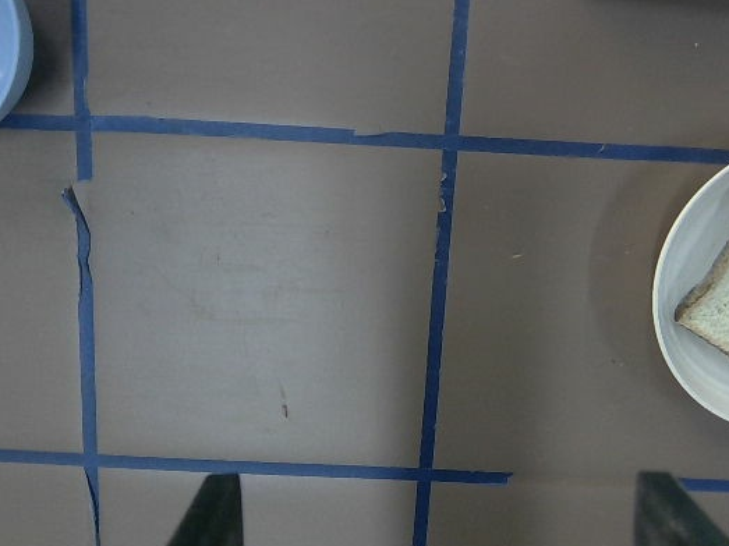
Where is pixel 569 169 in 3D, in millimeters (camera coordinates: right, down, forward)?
(137, -70, 428)

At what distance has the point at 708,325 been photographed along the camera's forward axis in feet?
1.407

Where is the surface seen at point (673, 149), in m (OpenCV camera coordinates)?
(0.207, -0.082, 0.424)

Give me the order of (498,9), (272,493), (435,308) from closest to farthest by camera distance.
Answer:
(498,9) → (435,308) → (272,493)

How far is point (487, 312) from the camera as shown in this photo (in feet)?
1.471

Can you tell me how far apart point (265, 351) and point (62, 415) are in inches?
5.99

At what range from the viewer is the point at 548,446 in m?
0.469

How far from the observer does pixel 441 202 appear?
1.419ft

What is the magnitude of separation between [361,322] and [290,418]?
0.087m

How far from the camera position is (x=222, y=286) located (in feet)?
1.461

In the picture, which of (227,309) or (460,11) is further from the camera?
(227,309)

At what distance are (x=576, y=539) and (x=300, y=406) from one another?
0.231 metres

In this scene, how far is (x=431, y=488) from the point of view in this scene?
0.476 meters

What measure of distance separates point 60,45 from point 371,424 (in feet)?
1.070

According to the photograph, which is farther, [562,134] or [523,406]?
[523,406]

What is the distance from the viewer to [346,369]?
0.457 meters

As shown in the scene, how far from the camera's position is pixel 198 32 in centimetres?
41.1

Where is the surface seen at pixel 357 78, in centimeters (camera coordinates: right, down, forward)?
(-0.5, -12.6, 41.6)

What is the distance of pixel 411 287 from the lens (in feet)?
1.459

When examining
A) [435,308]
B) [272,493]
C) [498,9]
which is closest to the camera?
[498,9]

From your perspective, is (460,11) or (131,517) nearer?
(460,11)

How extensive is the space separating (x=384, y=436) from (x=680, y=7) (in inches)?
13.80

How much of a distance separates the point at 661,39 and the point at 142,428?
0.441m
